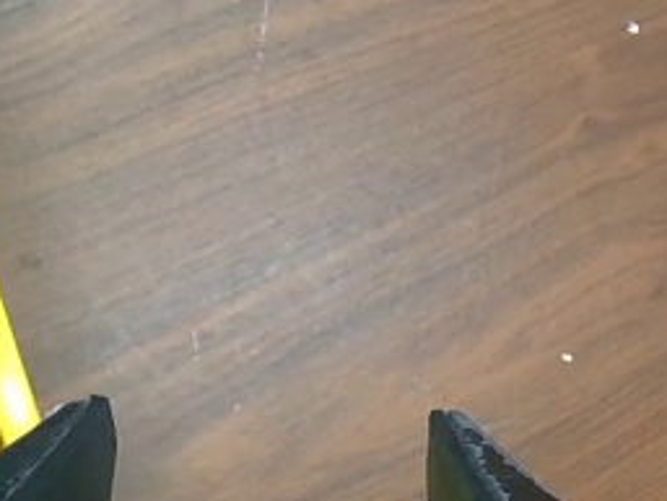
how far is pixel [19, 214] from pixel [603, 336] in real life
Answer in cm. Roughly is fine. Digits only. 25
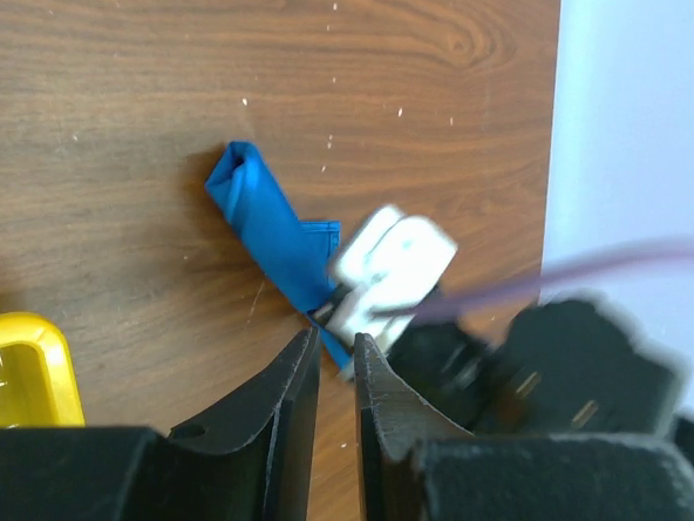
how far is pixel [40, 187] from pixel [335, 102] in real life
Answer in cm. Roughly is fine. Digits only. 22
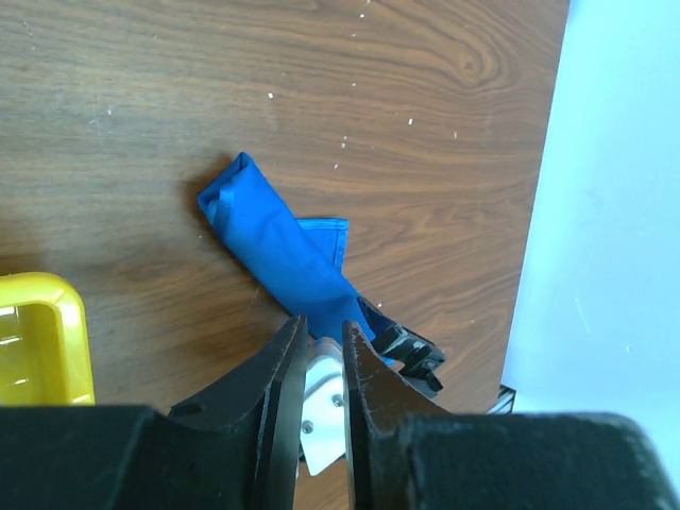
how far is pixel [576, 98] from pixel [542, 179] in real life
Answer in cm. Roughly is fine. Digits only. 13
